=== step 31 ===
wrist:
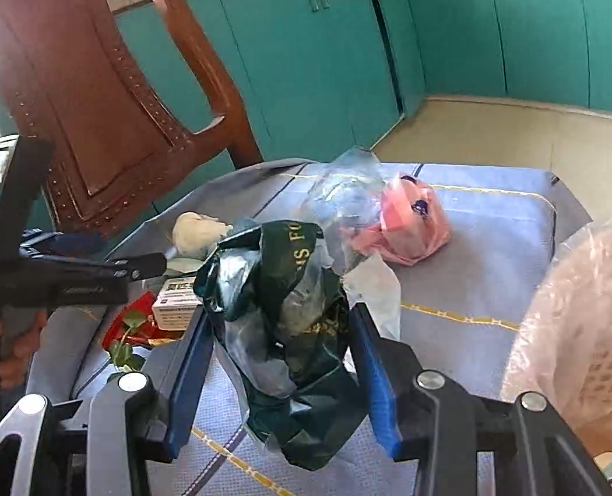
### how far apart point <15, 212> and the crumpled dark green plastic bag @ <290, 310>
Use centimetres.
16.8

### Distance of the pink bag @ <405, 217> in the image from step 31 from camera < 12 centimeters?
No.

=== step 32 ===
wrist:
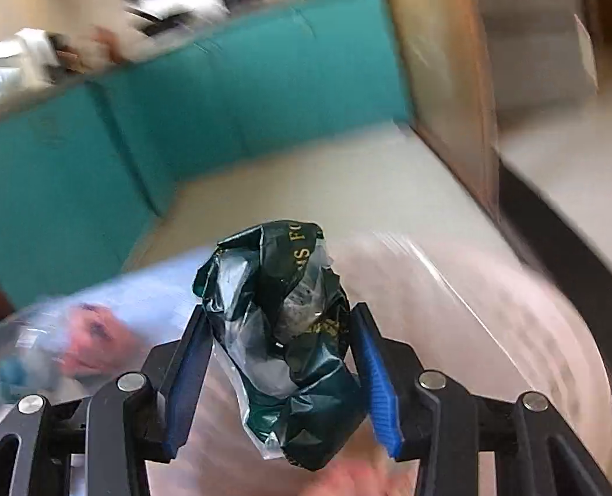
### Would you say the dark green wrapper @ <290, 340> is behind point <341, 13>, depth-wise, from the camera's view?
No.

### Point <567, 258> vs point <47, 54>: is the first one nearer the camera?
Yes.

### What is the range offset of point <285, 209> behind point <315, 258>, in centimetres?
124.0

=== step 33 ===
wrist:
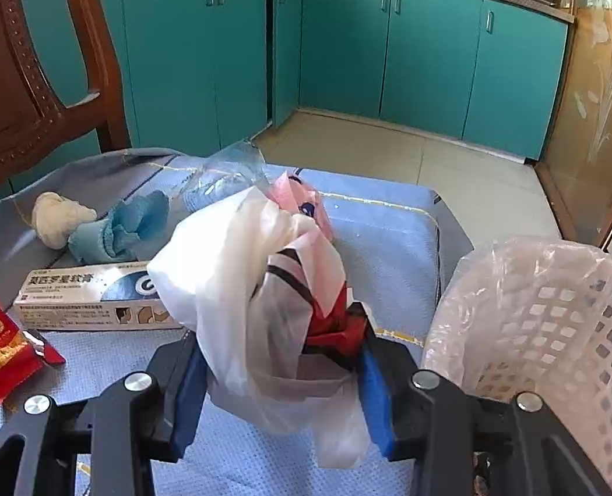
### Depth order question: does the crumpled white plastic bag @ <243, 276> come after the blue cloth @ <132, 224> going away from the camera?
No.

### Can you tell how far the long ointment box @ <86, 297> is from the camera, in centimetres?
20.8

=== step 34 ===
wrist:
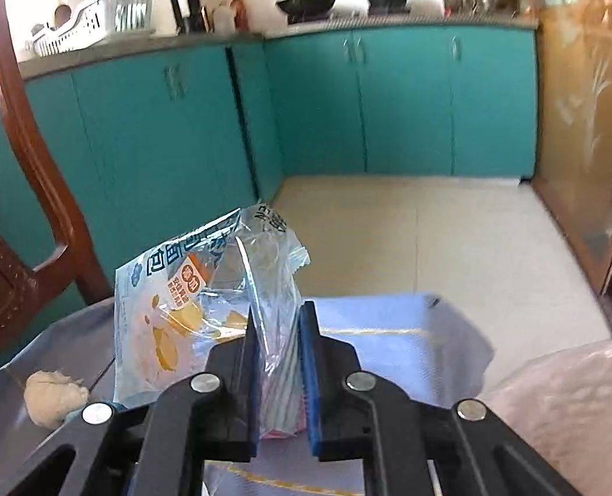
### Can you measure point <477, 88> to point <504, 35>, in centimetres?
28.3

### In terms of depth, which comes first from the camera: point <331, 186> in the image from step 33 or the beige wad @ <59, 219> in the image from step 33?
beige wad @ <59, 219> in the image from step 33

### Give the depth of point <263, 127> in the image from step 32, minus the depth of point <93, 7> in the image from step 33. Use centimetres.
135.3

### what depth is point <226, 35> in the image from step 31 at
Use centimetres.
71.0

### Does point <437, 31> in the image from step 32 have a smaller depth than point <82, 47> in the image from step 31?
No.

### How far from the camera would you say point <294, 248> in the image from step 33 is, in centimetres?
9.8

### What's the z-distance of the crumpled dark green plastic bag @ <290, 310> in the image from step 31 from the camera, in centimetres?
9.9

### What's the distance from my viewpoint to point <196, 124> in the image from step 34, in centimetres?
105.4

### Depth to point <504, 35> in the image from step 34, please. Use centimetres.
115.5

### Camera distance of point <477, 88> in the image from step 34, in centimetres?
131.7

